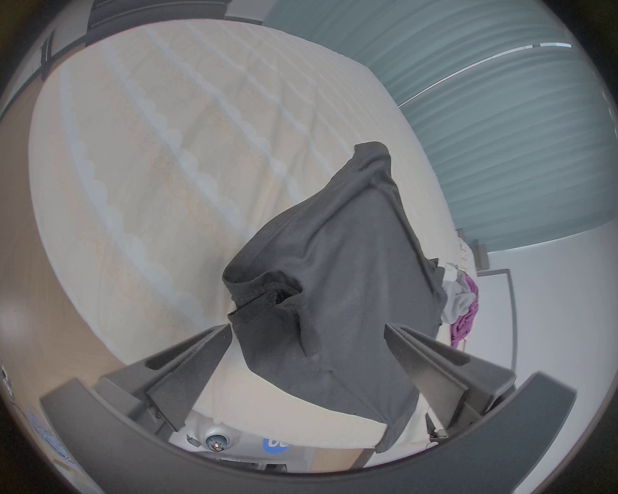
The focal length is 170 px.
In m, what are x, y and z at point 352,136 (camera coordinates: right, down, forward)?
(0.088, -0.218, 0.288)

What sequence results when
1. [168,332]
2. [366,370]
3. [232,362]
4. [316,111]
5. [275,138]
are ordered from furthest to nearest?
1. [316,111]
2. [366,370]
3. [275,138]
4. [232,362]
5. [168,332]

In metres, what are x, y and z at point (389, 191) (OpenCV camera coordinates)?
(0.157, -0.109, 0.297)

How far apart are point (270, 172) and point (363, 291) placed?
0.604ft

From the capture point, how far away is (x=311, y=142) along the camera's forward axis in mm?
210

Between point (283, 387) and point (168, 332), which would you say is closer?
point (168, 332)

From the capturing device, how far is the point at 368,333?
20.8 centimetres

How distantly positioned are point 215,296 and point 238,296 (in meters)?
0.018

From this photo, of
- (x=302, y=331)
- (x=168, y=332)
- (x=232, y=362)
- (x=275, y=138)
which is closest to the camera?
(x=168, y=332)

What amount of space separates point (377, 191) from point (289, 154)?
173mm

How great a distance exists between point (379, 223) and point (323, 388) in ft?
0.823

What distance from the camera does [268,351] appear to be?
0.131m

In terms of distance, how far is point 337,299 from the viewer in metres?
0.183

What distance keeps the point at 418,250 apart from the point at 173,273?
0.437 metres

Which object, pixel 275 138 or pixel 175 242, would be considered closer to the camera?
pixel 175 242

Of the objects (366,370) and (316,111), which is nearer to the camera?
(366,370)

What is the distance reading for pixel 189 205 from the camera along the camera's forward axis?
0.374 feet

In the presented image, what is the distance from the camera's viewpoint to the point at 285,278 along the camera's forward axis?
14.8 cm

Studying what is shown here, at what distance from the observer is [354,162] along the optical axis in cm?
25.5

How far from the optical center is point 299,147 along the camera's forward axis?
0.193 m

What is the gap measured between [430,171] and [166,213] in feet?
3.818

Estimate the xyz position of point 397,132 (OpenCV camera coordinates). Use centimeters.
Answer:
(34.7, -45.2, 52.7)

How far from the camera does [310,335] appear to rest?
0.155 meters
